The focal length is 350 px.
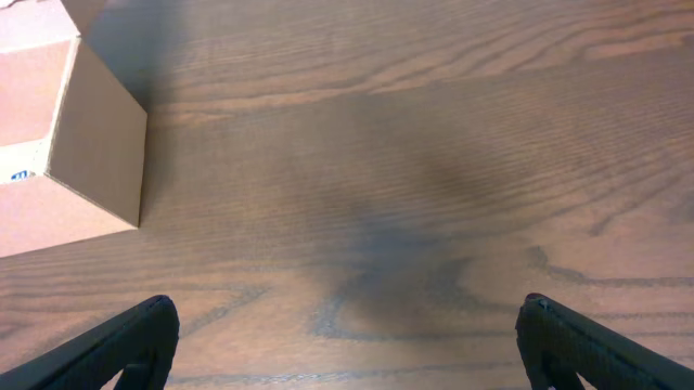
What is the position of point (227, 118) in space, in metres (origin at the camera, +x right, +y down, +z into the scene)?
(-0.118, -0.076, 0.357)

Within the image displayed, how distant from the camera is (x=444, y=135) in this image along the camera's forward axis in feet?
1.07

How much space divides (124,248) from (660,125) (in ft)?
1.59

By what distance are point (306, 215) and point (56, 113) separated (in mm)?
192

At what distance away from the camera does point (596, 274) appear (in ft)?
0.85

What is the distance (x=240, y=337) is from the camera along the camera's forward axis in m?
0.26

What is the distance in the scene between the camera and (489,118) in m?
0.33

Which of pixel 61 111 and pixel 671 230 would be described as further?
pixel 671 230

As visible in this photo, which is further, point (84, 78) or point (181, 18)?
point (181, 18)

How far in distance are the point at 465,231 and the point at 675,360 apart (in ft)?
0.51

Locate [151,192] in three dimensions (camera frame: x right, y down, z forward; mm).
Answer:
(-179, -1, 325)

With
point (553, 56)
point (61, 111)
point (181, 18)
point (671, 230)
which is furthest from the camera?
point (181, 18)

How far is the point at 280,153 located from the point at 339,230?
9.7 cm

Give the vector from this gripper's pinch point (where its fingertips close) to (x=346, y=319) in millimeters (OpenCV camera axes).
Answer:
(2, 58, 166)

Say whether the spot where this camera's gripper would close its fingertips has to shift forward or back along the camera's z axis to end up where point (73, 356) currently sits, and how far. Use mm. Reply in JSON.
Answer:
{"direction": "back", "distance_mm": 33}

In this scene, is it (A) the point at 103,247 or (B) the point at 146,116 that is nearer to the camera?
(A) the point at 103,247

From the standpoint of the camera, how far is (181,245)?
29.8 centimetres

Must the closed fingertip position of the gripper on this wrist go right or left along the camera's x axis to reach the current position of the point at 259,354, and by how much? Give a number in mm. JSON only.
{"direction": "left", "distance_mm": 61}

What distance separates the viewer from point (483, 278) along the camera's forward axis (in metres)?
0.27

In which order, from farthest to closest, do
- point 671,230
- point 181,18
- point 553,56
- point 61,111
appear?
1. point 181,18
2. point 553,56
3. point 671,230
4. point 61,111

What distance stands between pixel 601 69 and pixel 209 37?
425 mm

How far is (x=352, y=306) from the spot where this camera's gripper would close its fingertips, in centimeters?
17.7

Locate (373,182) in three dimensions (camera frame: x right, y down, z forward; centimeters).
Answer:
(2.6, -1.0, 31.0)

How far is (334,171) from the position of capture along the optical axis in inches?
12.52

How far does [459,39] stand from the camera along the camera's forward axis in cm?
38.0

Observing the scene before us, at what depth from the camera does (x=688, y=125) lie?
0.31m

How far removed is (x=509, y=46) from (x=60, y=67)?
0.42m
